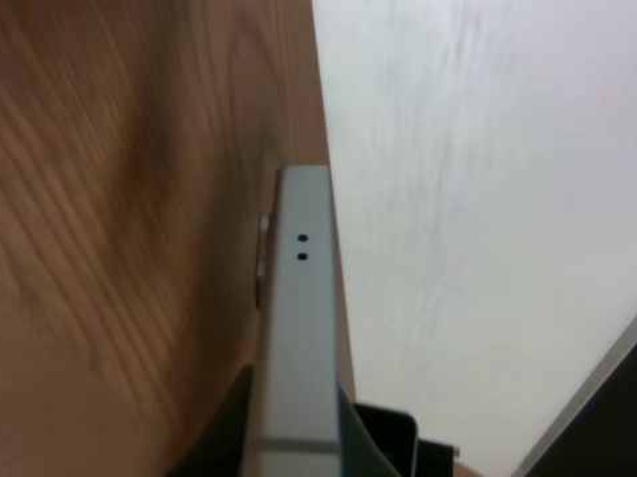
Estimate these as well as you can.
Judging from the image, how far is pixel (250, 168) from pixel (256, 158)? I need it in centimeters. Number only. 1.3
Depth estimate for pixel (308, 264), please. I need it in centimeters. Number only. 9.1
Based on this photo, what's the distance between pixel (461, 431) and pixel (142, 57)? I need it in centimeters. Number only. 92.7
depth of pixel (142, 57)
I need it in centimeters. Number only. 27.8
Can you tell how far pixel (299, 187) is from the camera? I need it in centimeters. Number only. 11.0
